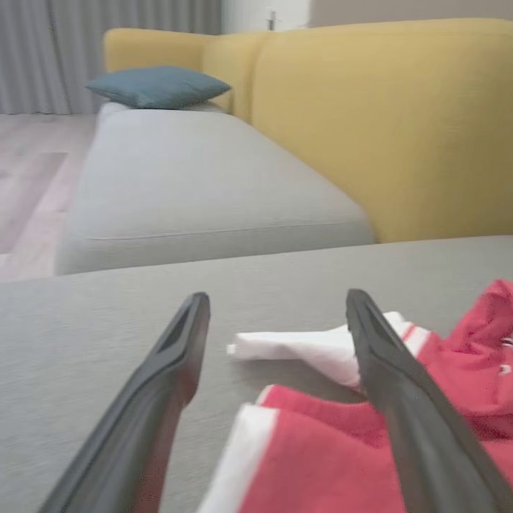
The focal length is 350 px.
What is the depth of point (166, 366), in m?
0.077
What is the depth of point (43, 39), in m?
2.745
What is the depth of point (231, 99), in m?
1.695
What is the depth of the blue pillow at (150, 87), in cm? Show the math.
Physical size ≈ 64.3 cm
Edge pixels: (87, 87), (229, 87)
Size in the image = 229 − 87 = 142 px
Distance from the camera = focal length × physical size / size in the image = 350 × 64.3 / 142 = 158.5 cm
